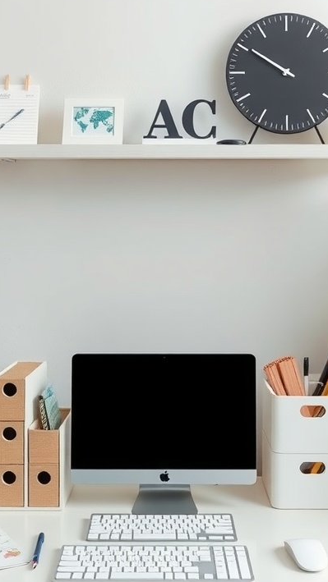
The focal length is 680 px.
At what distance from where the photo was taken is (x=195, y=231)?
1.81 metres

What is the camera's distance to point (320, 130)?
1.77 m

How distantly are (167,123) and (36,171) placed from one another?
0.37 metres

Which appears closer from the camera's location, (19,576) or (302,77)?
(19,576)

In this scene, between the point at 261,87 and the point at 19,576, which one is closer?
the point at 19,576

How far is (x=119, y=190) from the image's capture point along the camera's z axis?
70.8 inches

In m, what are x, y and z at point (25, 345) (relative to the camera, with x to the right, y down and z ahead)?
(-0.37, 0.15, 1.84)

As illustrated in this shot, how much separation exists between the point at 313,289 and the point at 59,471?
799mm

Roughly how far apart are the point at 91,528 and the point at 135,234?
748 millimetres

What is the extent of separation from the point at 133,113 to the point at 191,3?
325 mm

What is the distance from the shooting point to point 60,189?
180 cm

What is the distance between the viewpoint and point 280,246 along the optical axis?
1.82 meters

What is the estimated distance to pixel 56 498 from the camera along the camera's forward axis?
1570 mm

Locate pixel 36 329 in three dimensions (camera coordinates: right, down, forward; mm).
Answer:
(-341, 103, 1831)

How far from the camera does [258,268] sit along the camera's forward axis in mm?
1820

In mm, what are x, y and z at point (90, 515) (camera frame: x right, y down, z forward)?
(-165, 500, 1546)

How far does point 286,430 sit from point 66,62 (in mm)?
1076

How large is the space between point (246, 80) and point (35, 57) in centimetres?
55

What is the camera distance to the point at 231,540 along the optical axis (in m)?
1.40

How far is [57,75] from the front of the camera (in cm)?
177

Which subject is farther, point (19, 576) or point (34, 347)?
point (34, 347)
